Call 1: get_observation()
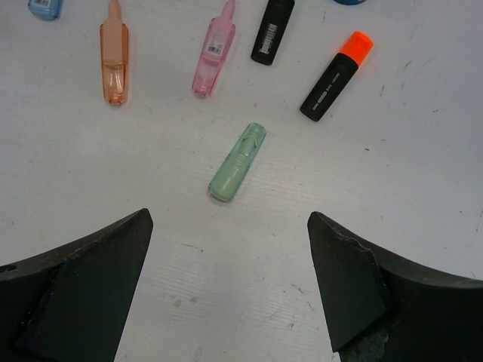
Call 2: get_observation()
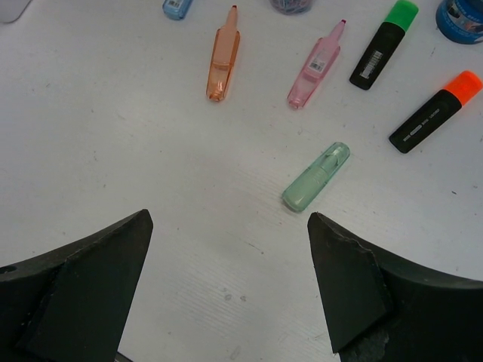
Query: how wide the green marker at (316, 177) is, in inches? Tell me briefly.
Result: 1.0 inches wide.
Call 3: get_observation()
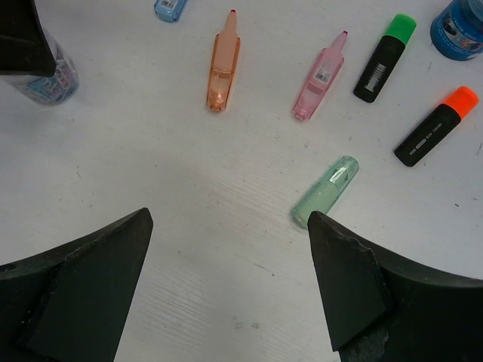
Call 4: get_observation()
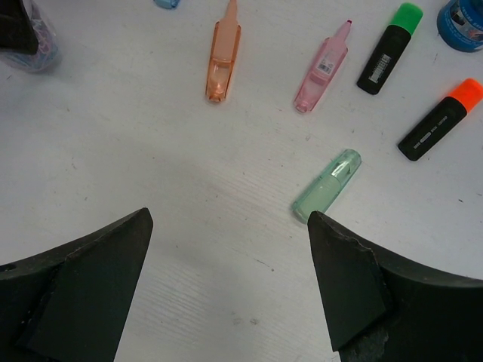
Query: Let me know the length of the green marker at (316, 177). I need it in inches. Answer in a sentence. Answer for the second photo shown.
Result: My estimate is 3.4 inches.
